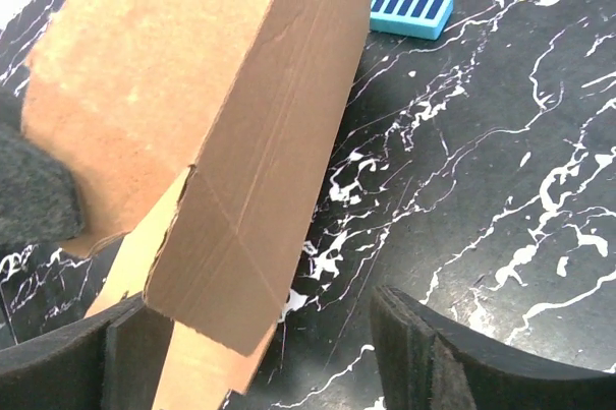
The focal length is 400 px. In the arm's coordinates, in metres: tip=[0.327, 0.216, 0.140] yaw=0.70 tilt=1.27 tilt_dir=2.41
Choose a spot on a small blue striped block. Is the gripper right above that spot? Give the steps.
Small blue striped block: pixel (423, 19)
Where the gripper would land: (269, 292)
Gap right in the picture ≈ 0.074 m
Gap up in the picture ≈ 0.215 m
Picture right, in the arm's axes = (cos(yaw), sin(yaw)) = (cos(0.70), sin(0.70)) = (0.765, 0.644)
Picture up, in the arm's axes = (-sin(yaw), cos(yaw)) = (-0.644, 0.765)
Move = gap right × picture right + gap up × picture up = 0.074 × (0.765, 0.644) + 0.215 × (-0.644, 0.765) = (-0.082, 0.212) m
Target = tip + move = (0.327, 0.216) + (-0.082, 0.212) = (0.245, 0.428) m
Distance to move = √((-0.082)² + 0.212²) = 0.227 m
Lined up (within 0.02 m)? 0.227 ≥ 0.02, so no
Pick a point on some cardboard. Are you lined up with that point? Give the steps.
Cardboard: pixel (216, 94)
Where the gripper would land: (269, 292)
Gap right in the picture ≈ 0.025 m (as if seen from straight overhead; perspective puts the point's pixel left of the landing spot)
Gap up in the picture ≈ 0.019 m
Picture right, in the arm's axes = (cos(yaw), sin(yaw)) = (cos(0.70), sin(0.70)) = (0.765, 0.644)
Picture up, in the arm's axes = (-sin(yaw), cos(yaw)) = (-0.644, 0.765)
Move = gap right × picture right + gap up × picture up = 0.025 × (0.765, 0.644) + 0.019 × (-0.644, 0.765) = (0.007, 0.031) m
Target = tip + move = (0.327, 0.216) + (0.007, 0.031) = (0.334, 0.247) m
Distance to move = √(0.007² + 0.031²) = 0.032 m
Lined up (within 0.02 m)? 0.032 ≥ 0.02, so no
